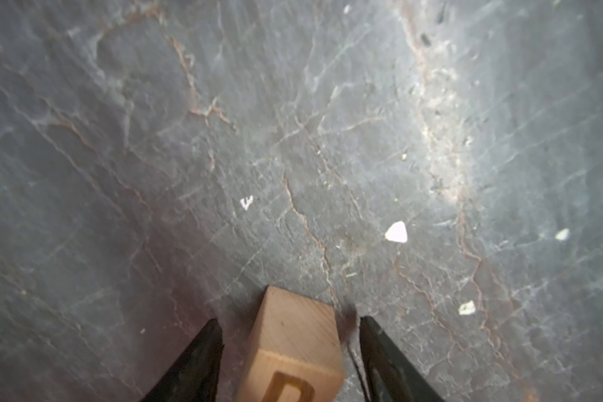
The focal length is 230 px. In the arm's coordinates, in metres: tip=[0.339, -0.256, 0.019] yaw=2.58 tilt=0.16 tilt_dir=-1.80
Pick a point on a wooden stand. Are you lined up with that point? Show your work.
Wooden stand: at (294, 372)
Going straight down, the gripper lands at: (291, 328)
Error right in the image ~ 0.002 m
Error up in the image ~ 0.007 m (measured in the arm's xy plane; from this camera angle, the point appears below the landing spot)
Image right, in the arm's axes = (cos(yaw), sin(yaw)) = (cos(2.58), sin(2.58)) = (-0.846, 0.533)
Image up, in the arm's axes = (-sin(yaw), cos(yaw)) = (-0.533, -0.846)
Move = error right * image right + error up * image up = 0.002 * (-0.846, 0.533) + 0.007 * (-0.533, -0.846) = (-0.005, -0.005) m
Target = tip + move = (0.339, -0.256) + (-0.005, -0.005) = (0.334, -0.261) m
Distance to move = sqrt((-0.005)**2 + (-0.005)**2) = 0.007 m
Lined up (within 0.02 m)? 0.007 < 0.02, so yes
